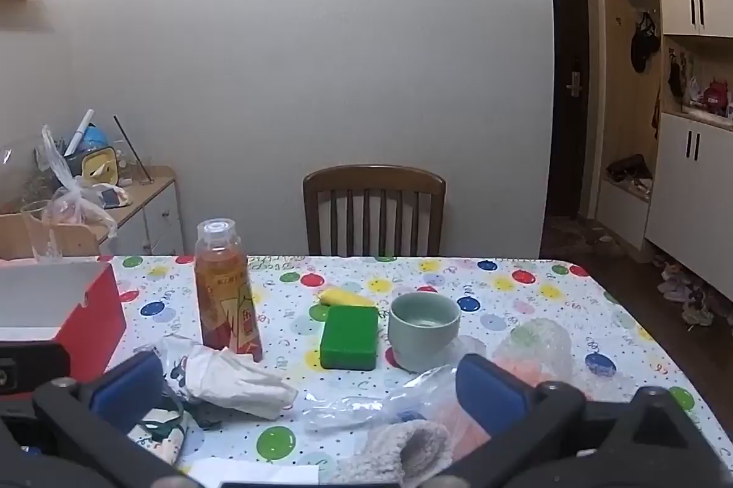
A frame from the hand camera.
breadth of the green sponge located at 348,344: 6.9cm
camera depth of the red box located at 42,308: 64.7cm
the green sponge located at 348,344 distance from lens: 56.3cm
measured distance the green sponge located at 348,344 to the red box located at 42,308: 48.7cm
